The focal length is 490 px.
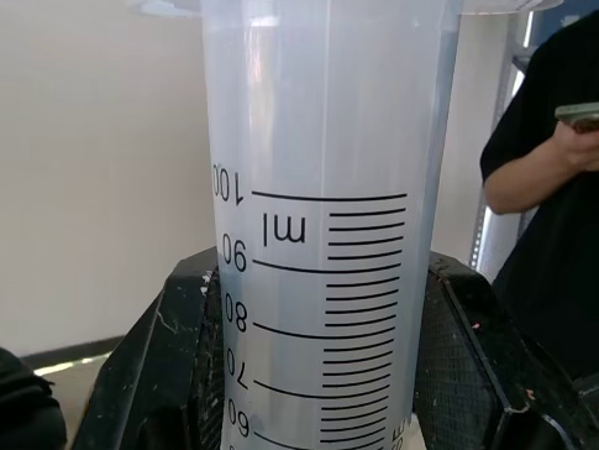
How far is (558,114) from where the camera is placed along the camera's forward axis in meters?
0.69

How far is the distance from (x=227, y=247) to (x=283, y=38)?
3.2cm

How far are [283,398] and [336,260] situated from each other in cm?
2.5

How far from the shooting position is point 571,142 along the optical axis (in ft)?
2.36

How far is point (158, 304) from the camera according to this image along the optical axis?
0.232 feet

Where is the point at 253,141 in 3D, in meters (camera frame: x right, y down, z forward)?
(-0.006, -0.012, 0.068)

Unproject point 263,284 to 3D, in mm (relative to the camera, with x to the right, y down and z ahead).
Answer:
(-5, 9, 72)

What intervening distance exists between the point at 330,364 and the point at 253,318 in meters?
0.01

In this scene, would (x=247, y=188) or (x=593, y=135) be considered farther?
(x=593, y=135)

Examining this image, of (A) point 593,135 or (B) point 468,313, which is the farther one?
(A) point 593,135

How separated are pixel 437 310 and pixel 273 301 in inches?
0.99

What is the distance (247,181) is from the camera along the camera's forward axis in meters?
0.07

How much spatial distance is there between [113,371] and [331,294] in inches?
1.24

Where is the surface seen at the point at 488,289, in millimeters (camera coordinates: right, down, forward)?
(28, 10, 74)

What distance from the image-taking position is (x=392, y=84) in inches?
2.59

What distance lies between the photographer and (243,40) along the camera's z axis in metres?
0.07

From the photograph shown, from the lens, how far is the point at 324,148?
0.07m

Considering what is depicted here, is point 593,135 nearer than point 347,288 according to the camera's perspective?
No

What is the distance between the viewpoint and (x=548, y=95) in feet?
2.89

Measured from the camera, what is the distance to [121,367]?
0.202ft

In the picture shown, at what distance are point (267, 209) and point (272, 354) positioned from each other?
0.91 inches
